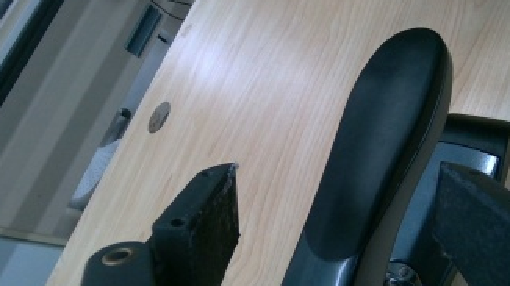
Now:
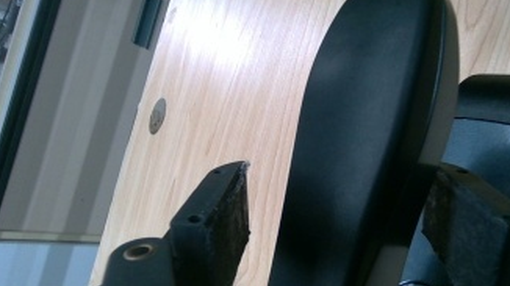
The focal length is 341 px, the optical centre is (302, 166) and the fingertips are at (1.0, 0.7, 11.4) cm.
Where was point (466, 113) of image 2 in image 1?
[445, 138]
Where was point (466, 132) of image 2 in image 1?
[444, 151]
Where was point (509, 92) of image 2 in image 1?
[475, 127]
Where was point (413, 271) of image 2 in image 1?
[395, 252]
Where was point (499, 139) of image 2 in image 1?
[467, 158]
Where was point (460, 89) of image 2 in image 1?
[447, 118]
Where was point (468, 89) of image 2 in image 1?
[449, 122]
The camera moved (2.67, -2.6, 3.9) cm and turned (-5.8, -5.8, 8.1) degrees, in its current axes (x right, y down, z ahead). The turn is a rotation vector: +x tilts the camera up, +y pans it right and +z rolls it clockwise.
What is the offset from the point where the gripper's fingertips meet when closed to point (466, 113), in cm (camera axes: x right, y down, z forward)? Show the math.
Same point in image 1: (445, 138)
Lens distortion: small
Corrected for the turn = (445, 138) rotated by (5.8, 5.8, -8.1) degrees = (482, 77)
Disparity in y = 77 - 113 = -36 px
Pixels from centre = 77 - 166 = -89 px
Depth = (focal length * move down - pixels from centre * move ahead) / disparity = (341 * (-2.6) - (-89) * 3.9) / (-36) = (-886.6 - (-347.1)) / (-36) = -539.5 / (-36) = 15.0 cm
Right of the camera = (x - centre x) * depth / focal length = (466 - 302) * 15.0 / 341 = 7.2 cm
Down from the camera = (y - centre y) * depth / focal length = (113 - 166) * 15.0 / 341 = -2.3 cm
Offset = (right, down, depth) - fingertips = (7.2, -2.3, 15.0) - (1.0, 0.7, 11.4) = (6.2, -3.0, 3.6) cm
Would the fingertips close on that exact spot? no
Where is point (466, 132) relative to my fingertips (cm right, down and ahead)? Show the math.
Same point in image 1: (444, 151)
Lens distortion: small
Corrected for the turn = (444, 151) rotated by (5.8, 5.8, -8.1) degrees = (482, 91)
Disparity in y = 91 - 132 = -41 px
Pixels from centre = 91 - 166 = -75 px
Depth = (focal length * move down - pixels from centre * move ahead) / disparity = (341 * (-2.6) - (-75) * 3.9) / (-41) = (-886.6 - (-292.5)) / (-41) = -594.1 / (-41) = 14.5 cm
Right of the camera = (x - centre x) * depth / focal length = (466 - 302) * 14.5 / 341 = 7.0 cm
Down from the camera = (y - centre y) * depth / focal length = (132 - 166) * 14.5 / 341 = -1.4 cm
Offset = (right, down, depth) - fingertips = (7.0, -1.4, 14.5) - (1.0, 0.7, 11.4) = (6.0, -2.1, 3.1) cm
Would the fingertips close on that exact spot? no
